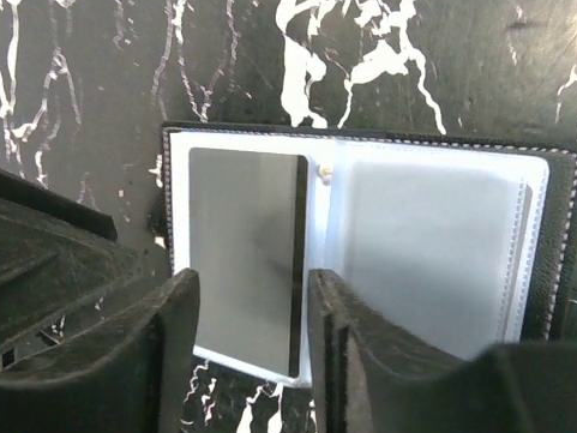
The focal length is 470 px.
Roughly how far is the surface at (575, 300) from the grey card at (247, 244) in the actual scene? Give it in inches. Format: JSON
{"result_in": 4.3}
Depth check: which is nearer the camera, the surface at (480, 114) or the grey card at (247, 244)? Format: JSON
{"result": "surface at (480, 114)"}
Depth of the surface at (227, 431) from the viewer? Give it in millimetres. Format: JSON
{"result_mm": 223}
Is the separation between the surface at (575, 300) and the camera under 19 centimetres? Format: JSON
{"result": true}
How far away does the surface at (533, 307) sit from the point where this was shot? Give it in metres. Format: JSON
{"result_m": 0.140}
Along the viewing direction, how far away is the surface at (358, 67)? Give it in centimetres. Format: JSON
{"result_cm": 15.9}
